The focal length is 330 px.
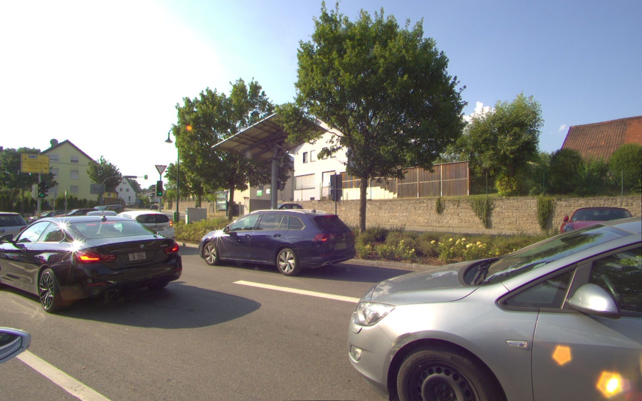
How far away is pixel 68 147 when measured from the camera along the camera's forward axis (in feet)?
195

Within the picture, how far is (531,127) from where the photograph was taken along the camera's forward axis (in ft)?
69.7

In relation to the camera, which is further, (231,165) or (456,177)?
(456,177)

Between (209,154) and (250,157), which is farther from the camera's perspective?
(250,157)

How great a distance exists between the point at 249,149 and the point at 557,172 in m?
17.6

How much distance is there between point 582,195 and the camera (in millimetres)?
18378

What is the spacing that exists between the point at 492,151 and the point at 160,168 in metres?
22.8

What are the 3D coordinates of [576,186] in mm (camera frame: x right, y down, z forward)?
(14610, -1111, 18792)

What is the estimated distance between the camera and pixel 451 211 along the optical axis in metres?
22.8

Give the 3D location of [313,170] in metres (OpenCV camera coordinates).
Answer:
(-0.97, -4.43, 41.56)

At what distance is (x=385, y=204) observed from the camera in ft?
88.6

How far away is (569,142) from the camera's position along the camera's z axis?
115 feet

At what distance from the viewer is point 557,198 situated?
18.4 metres

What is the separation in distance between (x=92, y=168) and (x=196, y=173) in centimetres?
4723

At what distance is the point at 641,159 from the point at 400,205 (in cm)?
1382

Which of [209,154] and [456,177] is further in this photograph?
[456,177]

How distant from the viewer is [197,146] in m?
16.1

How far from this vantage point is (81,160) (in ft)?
199

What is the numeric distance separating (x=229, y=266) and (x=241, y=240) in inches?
39.4

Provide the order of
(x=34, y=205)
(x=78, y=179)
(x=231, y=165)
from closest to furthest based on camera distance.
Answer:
(x=231, y=165), (x=34, y=205), (x=78, y=179)

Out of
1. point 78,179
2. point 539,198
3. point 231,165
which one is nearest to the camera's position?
point 231,165

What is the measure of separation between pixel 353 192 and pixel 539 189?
54.6 ft

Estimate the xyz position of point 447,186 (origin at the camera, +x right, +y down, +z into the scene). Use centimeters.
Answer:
(973, -149, 2538)
